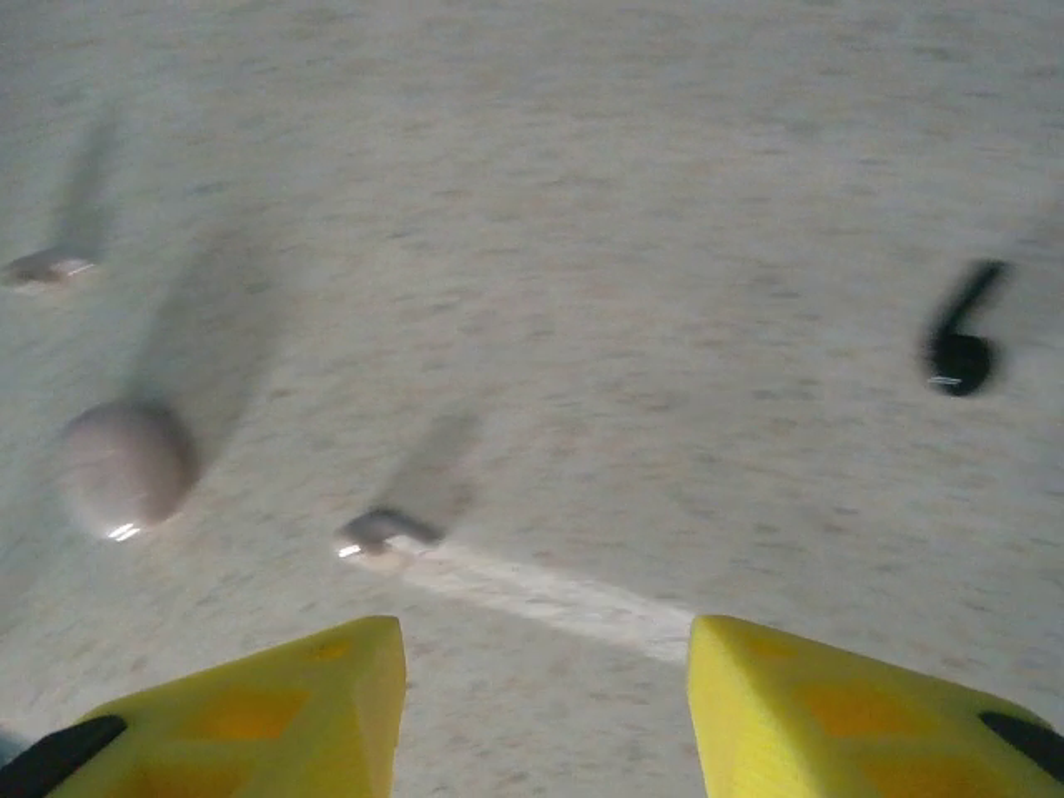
Width-wise, the round whitish case comes in at 5.1 centimetres.
As for the black curved earbud seen at column 961, row 341 and the whitish earbud seen at column 379, row 536, the farther away is the whitish earbud.
